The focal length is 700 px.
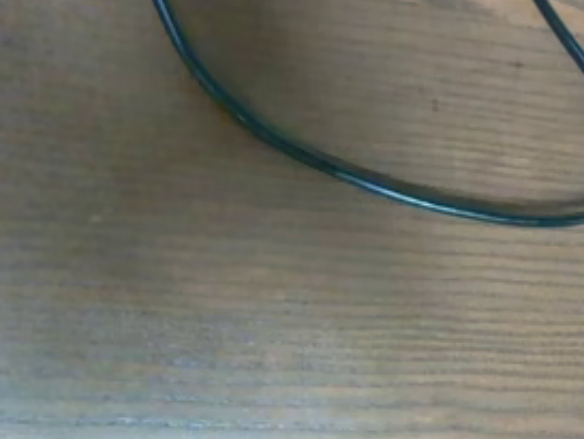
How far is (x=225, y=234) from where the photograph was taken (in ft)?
0.719

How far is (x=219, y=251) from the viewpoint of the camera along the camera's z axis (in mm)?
218

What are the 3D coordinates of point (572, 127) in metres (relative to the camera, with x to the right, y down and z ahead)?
(0.106, -0.035, 0.253)

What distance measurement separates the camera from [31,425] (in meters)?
0.200

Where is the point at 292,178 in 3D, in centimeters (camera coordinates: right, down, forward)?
(0.1, -1.3, 22.6)

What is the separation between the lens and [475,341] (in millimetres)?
232

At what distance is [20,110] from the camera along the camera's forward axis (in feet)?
0.695

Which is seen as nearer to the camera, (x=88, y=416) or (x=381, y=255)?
(x=88, y=416)

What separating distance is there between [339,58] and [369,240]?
6.2cm

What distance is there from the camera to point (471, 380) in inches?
9.04

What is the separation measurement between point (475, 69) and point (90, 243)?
142mm

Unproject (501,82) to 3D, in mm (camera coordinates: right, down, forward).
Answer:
(77, -50, 248)

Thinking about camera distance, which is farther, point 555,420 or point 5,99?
point 555,420

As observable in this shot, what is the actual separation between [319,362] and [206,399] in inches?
1.43

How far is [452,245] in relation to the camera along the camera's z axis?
9.27 inches

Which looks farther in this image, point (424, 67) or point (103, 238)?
point (424, 67)

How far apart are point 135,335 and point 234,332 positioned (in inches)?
1.12

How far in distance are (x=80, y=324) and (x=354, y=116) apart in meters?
0.107

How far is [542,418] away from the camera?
9.19 inches

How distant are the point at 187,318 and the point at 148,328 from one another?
0.011 m

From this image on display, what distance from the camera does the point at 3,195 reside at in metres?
0.208
